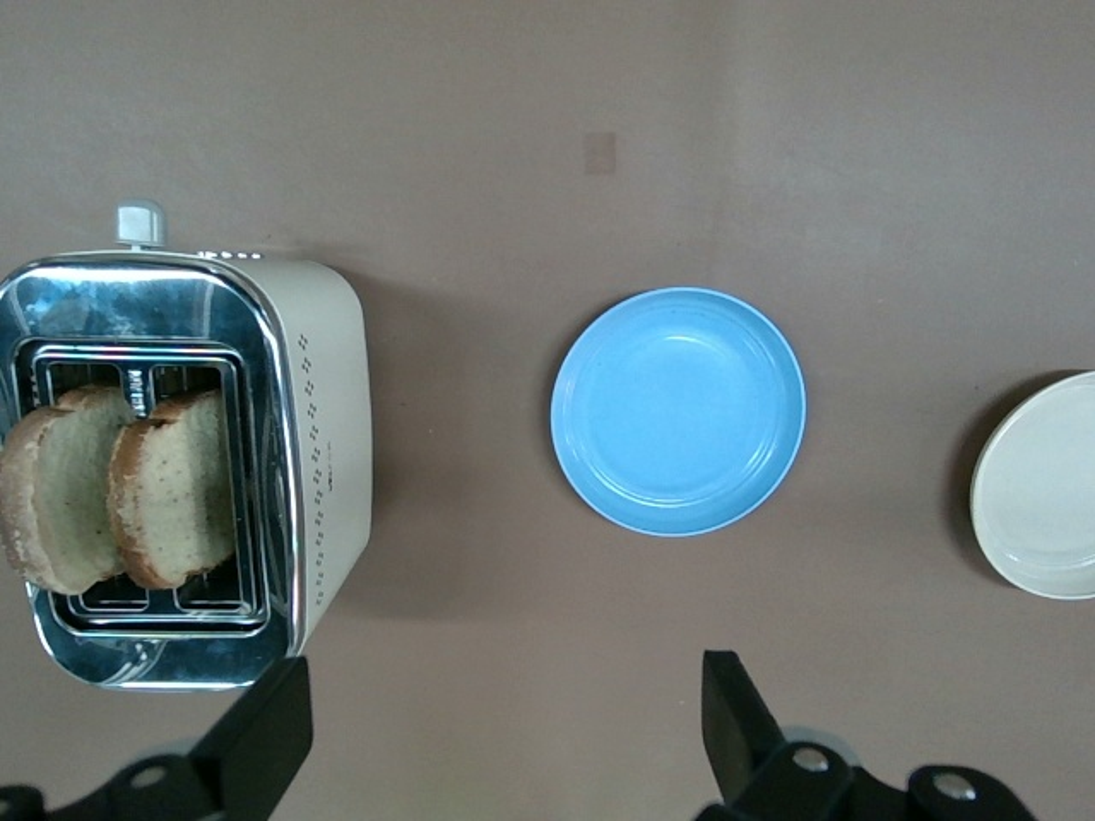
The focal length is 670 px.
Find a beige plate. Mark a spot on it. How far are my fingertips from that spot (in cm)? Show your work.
Where the fingertips would meet: pixel (511, 668), depth ≈ 16.4 cm
Beige plate: pixel (1041, 498), depth ≈ 54.4 cm
Ahead = object depth − fingertip depth = 54.4 − 16.4 = 38.0 cm
Right of the fingertips ≈ 41.4 cm
Down from the fingertips ≈ 0.5 cm
Distance = √(ahead² + right² + down²) = √(38.0² + 41.4² + 0.5²) = 56.2 cm
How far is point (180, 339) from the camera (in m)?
0.335
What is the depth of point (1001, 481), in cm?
54.1
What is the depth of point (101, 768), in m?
0.598
